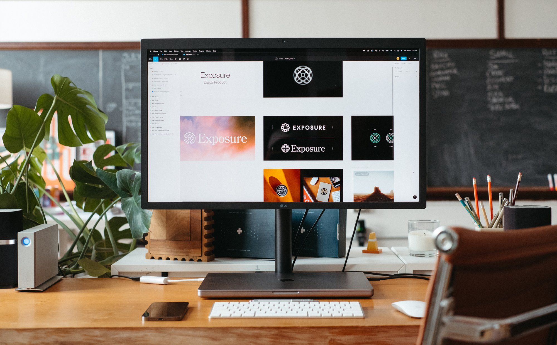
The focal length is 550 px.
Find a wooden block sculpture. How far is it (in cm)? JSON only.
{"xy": [181, 235], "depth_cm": 130.9}
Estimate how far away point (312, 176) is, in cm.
119.1
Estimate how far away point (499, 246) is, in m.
0.767
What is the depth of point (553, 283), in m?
0.867
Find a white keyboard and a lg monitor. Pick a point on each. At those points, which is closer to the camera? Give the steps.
White keyboard: pixel (285, 310), depth ≈ 102.5 cm
Lg monitor: pixel (283, 136), depth ≈ 119.1 cm
Depths: 102.5 < 119.1
Answer: white keyboard
